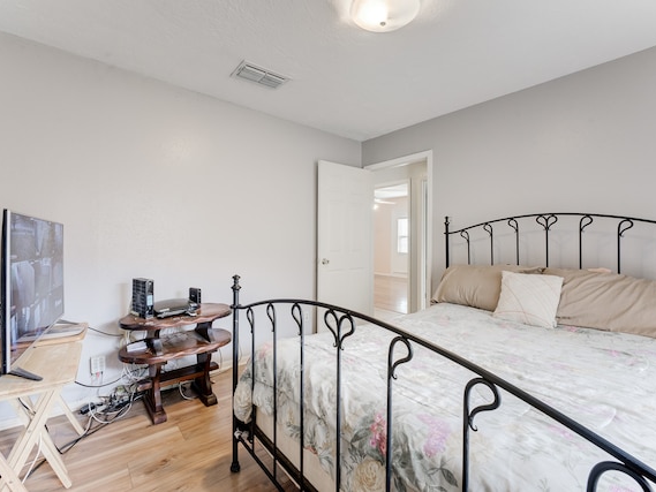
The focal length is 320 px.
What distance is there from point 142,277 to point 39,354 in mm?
968

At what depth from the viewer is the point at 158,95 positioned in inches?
97.7

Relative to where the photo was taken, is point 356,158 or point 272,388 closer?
point 272,388

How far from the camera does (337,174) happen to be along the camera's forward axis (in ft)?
11.8

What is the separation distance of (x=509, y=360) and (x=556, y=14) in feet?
6.13

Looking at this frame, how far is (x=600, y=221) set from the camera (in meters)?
2.29

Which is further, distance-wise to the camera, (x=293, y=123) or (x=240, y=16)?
(x=293, y=123)

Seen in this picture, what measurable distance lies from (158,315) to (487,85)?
119 inches

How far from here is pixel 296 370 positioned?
1.32m

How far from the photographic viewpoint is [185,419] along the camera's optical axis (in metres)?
2.06

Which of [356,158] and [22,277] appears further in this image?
[356,158]

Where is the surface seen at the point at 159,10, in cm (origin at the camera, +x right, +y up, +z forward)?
(-93, 130, 173)

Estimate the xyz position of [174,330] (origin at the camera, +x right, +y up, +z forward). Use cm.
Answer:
(-124, -68, 254)

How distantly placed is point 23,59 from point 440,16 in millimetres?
2580

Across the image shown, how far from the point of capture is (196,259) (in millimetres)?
2683

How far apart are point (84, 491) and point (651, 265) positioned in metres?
3.46

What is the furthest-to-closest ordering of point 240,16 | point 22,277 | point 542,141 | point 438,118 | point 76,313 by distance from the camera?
point 438,118 → point 542,141 → point 76,313 → point 240,16 → point 22,277

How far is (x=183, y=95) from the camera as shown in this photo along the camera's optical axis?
8.55 feet

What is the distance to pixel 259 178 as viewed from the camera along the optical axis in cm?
309

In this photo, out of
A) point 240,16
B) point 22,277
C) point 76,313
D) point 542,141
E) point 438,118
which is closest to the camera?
point 22,277

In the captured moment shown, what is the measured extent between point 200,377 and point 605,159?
3297 millimetres

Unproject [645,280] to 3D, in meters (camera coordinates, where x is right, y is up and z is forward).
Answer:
(1.88, -0.21, 1.94)

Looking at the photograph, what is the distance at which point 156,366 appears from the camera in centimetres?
207
